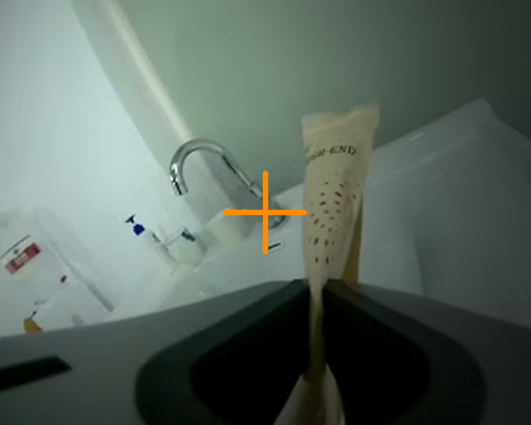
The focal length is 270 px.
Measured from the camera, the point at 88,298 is 54 in away.
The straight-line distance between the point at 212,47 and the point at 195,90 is 6 in.
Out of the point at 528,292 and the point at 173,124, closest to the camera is the point at 528,292.
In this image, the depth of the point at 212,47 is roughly 28 in.
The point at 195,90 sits 31 in from the camera.
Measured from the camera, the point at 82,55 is 27 in away.
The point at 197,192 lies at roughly 34 in from the camera.
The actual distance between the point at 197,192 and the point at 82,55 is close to 21 in.
